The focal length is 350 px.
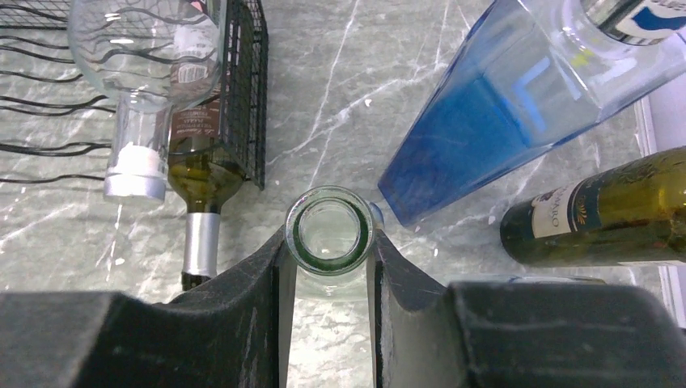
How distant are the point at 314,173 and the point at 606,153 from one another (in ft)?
1.17

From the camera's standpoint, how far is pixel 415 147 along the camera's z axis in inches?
9.69

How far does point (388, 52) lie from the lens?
431 mm

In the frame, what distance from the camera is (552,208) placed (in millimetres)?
300

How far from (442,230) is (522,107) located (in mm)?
261

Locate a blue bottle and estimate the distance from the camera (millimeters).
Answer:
(501,121), 153 millimeters

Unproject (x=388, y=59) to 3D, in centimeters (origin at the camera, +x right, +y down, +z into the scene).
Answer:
(4.8, -16.3, 42.9)

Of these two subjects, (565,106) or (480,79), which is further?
(480,79)

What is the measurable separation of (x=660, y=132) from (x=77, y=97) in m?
0.72

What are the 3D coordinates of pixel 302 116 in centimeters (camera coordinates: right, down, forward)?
(-5.4, -8.7, 40.4)

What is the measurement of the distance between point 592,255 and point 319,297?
0.25 meters

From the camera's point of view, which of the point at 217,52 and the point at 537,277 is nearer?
the point at 217,52

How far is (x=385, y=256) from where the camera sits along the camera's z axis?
4.20 inches

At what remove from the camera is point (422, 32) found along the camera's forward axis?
441mm

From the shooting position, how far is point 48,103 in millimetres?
386

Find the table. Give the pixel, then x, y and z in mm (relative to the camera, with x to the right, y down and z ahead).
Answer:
(357,81), at (9, -133, 420)

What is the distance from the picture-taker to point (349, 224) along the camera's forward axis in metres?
0.12

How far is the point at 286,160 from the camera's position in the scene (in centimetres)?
39.2

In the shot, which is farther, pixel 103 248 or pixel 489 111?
pixel 103 248
